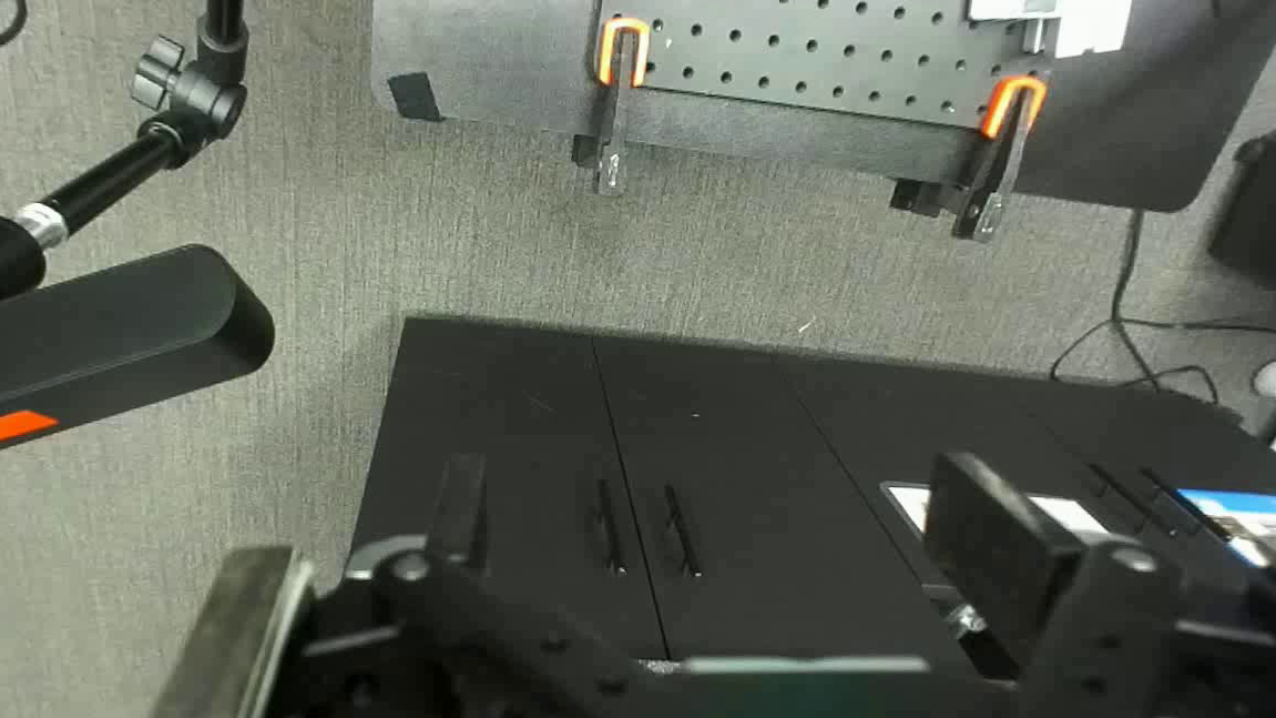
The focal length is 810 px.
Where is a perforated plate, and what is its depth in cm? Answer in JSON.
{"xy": [894, 59], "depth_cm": 55.8}
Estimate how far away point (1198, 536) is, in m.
1.073
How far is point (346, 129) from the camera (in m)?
1.295
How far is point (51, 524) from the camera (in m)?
1.613
